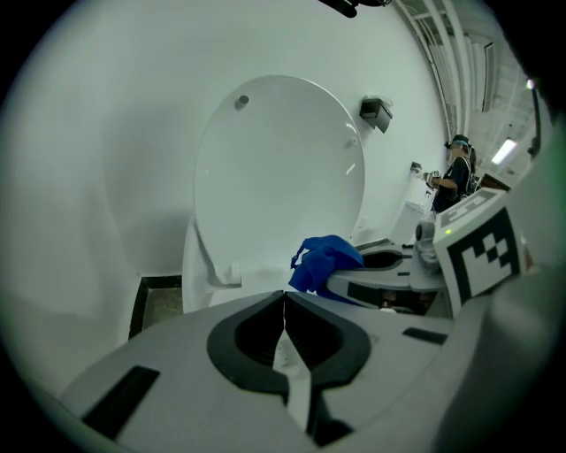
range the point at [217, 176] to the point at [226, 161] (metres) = 0.028
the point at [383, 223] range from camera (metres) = 1.253
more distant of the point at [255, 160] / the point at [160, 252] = point at [160, 252]
